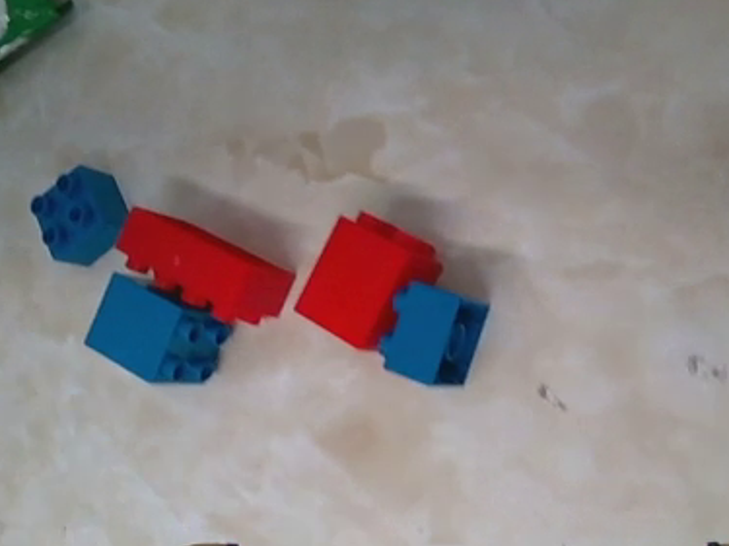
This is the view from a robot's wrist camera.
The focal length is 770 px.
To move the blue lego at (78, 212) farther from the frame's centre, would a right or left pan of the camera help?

right

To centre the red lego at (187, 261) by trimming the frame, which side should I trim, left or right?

right

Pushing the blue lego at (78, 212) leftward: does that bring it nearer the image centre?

no

